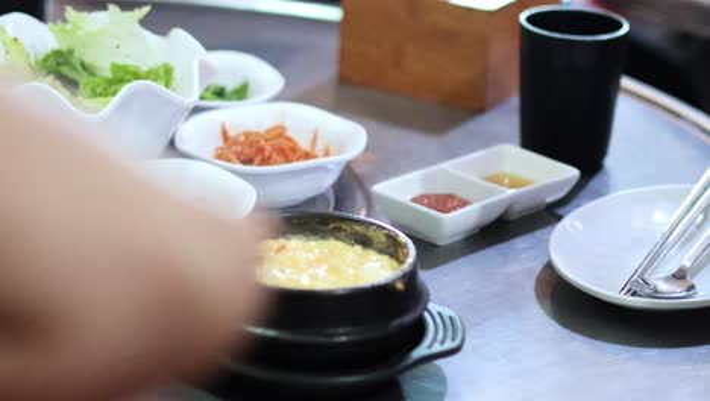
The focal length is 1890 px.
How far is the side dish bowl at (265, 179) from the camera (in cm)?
130.9
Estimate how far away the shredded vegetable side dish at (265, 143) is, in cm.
128.9
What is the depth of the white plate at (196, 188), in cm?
119.3
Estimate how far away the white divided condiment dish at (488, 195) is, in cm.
127.3
